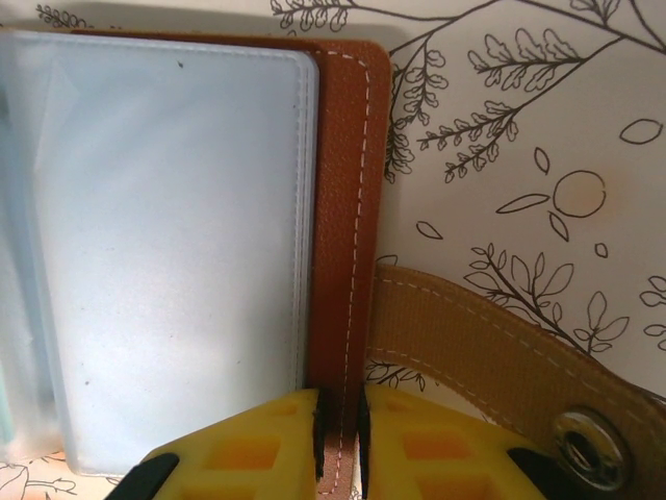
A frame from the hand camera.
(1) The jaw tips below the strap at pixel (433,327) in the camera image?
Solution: yes
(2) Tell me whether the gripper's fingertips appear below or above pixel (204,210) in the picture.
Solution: below
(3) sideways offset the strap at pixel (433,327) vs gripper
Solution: right 1.8 centimetres
